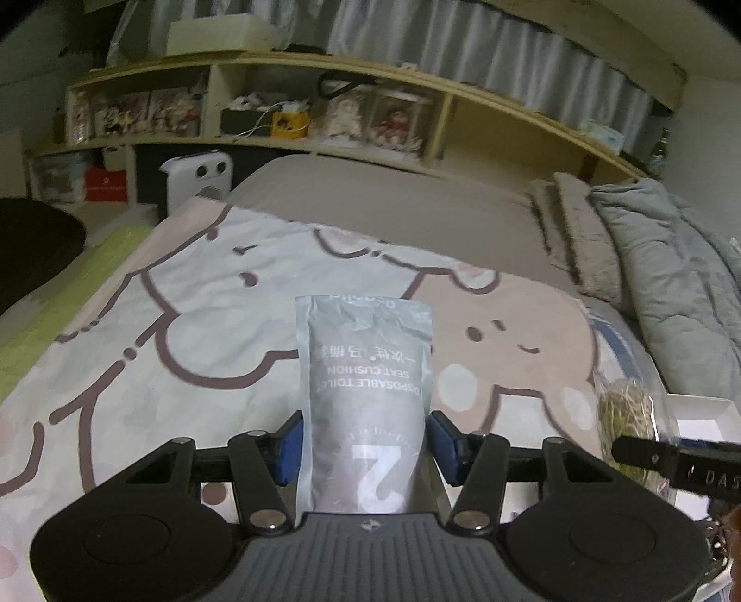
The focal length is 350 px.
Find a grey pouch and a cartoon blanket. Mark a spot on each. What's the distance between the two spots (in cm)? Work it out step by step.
Grey pouch: pixel (365, 394), depth: about 13.7 cm
Cartoon blanket: pixel (194, 334), depth: about 30.5 cm
Gap across the image: about 17.0 cm
Depth gap = 30.5 - 13.7 = 16.8 cm
Total distance = sqrt(gap across the image^2 + depth gap^2) = sqrt(17.0^2 + 16.8^2) = 23.9 cm
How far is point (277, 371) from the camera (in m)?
0.31
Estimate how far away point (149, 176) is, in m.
0.94
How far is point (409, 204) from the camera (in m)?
0.74
